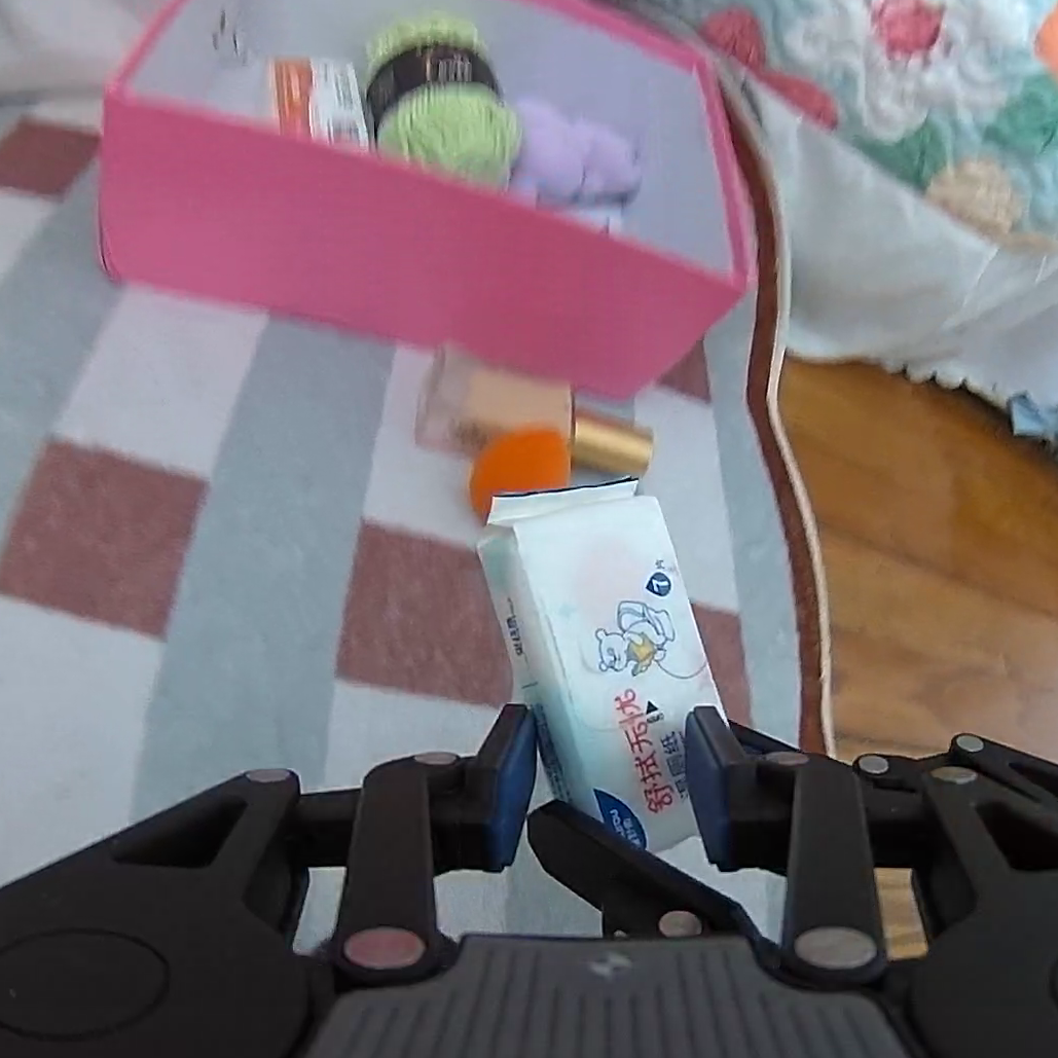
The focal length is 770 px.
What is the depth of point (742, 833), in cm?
10.4
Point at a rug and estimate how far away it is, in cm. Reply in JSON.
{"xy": [103, 550], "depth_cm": 23.4}
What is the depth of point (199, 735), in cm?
22.5
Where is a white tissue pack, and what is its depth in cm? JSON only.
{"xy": [588, 592], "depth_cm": 16.1}
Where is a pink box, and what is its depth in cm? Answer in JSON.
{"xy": [228, 207], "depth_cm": 25.8}
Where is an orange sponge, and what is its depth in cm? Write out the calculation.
Position in the image: (525, 458)
Edges: (468, 486), (569, 446)
Size in pixels = sqrt((569 - 468)^2 + (486 - 446)^2) = 109 px
Actual size: about 4.5 cm
Depth = focal length * actual size / size in pixels = 770 * 4.5 / 109 = 31.8 cm
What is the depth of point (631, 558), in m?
0.167
